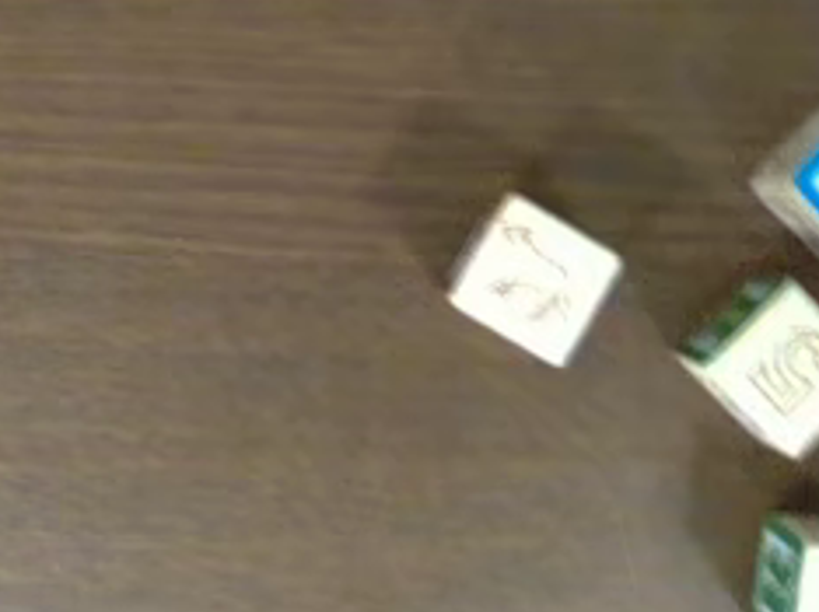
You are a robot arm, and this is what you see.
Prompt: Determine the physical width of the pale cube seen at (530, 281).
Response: Around 3.4 centimetres

